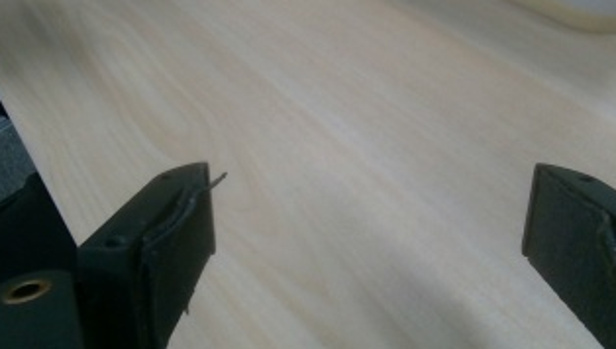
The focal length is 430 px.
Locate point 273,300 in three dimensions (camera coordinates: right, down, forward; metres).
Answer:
(-0.012, 0.044, 0.152)

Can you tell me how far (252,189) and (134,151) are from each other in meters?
0.063

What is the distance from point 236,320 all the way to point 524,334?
3.71 inches

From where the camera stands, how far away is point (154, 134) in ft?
0.665

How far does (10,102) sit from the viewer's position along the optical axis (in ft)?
0.765

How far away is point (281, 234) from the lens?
0.165 metres

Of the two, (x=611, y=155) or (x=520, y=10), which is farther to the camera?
(x=520, y=10)

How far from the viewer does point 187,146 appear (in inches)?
7.69

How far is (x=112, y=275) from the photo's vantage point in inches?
2.54

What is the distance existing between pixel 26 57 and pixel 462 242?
257 millimetres

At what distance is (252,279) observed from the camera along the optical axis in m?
0.157

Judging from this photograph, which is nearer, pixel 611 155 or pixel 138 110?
pixel 611 155

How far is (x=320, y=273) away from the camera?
0.504 ft

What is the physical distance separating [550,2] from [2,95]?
285 millimetres

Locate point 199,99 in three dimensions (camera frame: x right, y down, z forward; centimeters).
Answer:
(-5.3, -3.7, 20.9)

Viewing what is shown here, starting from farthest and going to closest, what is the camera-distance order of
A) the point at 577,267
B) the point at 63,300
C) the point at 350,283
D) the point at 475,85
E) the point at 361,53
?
the point at 361,53, the point at 475,85, the point at 350,283, the point at 577,267, the point at 63,300

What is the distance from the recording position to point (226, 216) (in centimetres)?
17.3

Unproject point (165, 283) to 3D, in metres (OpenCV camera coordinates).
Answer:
(-0.024, 0.018, 0.075)

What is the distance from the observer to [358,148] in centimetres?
17.8

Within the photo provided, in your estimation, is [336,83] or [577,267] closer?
[577,267]

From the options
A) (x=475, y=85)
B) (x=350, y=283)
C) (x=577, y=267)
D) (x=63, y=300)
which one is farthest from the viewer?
(x=475, y=85)

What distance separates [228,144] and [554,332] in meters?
0.142

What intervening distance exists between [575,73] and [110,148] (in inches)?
8.34
